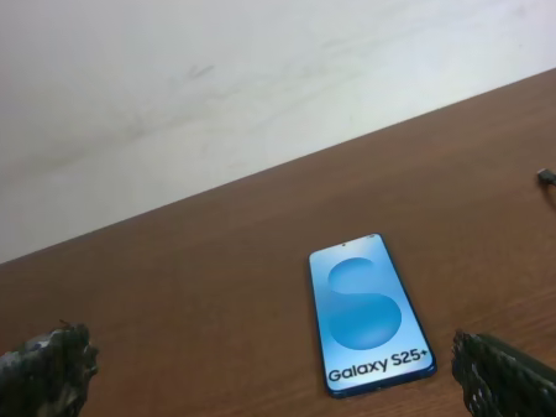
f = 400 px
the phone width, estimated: 3 inches.
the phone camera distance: 11 inches.
